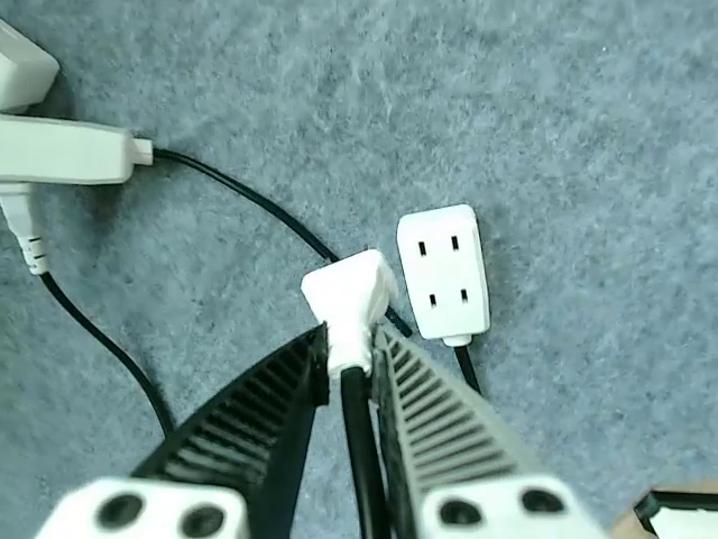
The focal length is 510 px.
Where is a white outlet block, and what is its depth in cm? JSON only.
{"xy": [443, 274], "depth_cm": 19.1}
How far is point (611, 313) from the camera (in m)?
0.21
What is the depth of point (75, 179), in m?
0.18
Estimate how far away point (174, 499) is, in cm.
7.4
